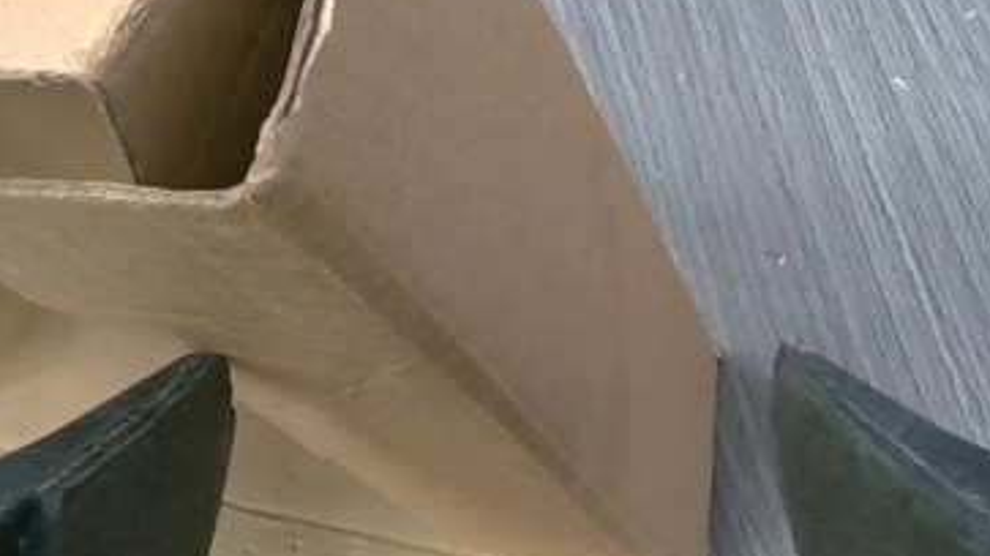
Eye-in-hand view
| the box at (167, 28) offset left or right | left 2.5 cm |
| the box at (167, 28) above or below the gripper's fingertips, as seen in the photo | above |
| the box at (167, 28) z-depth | 8.7 cm |
